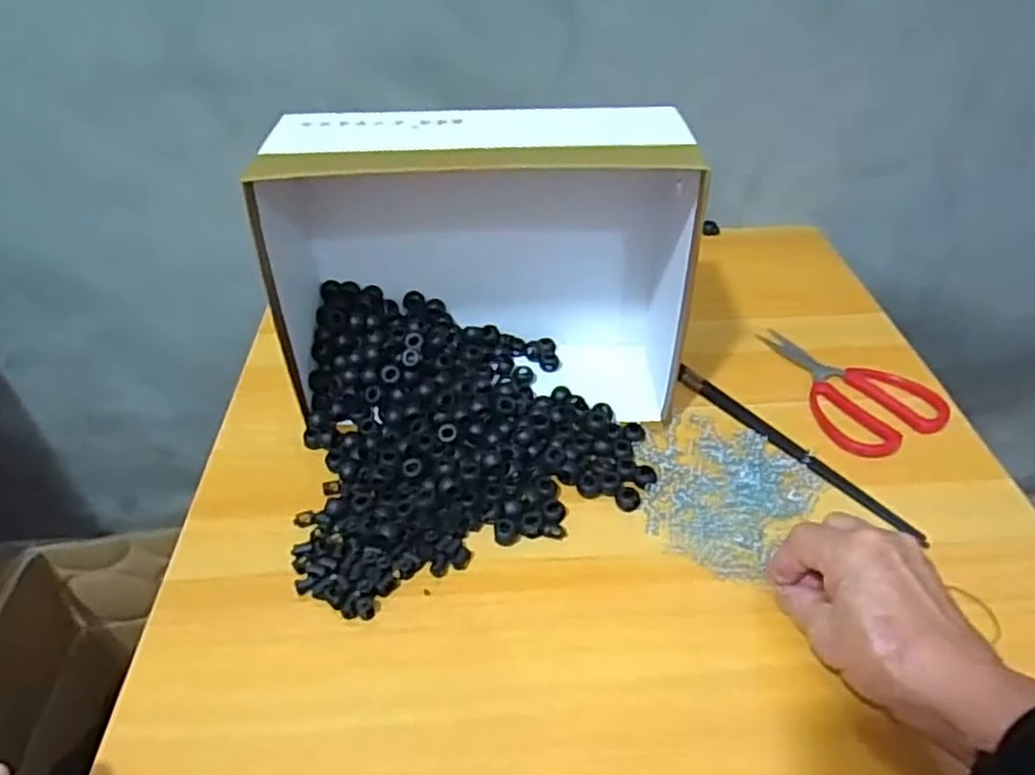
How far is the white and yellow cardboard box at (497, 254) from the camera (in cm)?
54.4
